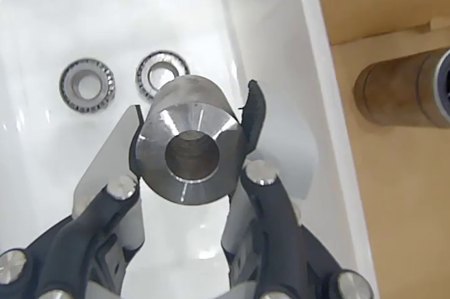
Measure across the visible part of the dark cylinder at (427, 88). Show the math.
Physical span ≈ 4.7 cm
Edge pixels: (425, 127), (429, 51)
Apparent span = √((429 − 425)² + (127 − 51)²) = 76 px
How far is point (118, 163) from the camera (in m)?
0.10
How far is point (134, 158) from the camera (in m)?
0.10
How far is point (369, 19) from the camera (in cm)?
20.3
